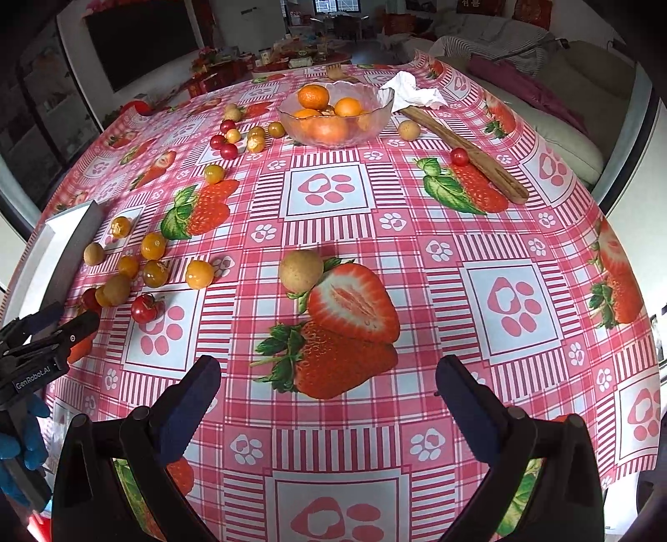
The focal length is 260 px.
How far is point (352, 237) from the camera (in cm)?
17.8
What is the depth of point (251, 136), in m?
0.244
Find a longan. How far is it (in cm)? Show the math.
Position in the image: (301, 271)
Opposite edges: (283, 286), (316, 253)
Span in pixels = sqrt((316 - 283)**2 + (286 - 253)**2) = 47 px
Physical span ~ 2.8 cm
Depth = focal length * physical span / span in pixels = 260 * 2.8 / 47 = 15.5 cm
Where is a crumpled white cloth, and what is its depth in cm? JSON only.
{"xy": [413, 94], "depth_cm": 26.2}
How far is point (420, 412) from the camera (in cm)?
11.8
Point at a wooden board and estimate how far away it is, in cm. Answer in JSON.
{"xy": [480, 163], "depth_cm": 20.3}
